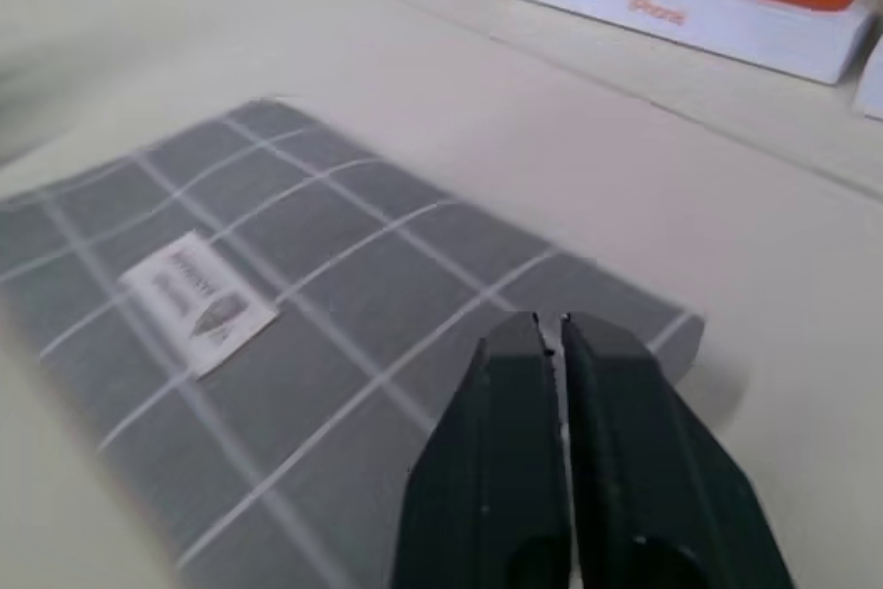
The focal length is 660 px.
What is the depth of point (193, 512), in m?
0.139
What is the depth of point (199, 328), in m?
0.174
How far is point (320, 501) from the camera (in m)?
0.137
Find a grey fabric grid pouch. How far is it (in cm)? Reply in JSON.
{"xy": [265, 467], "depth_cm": 14.4}
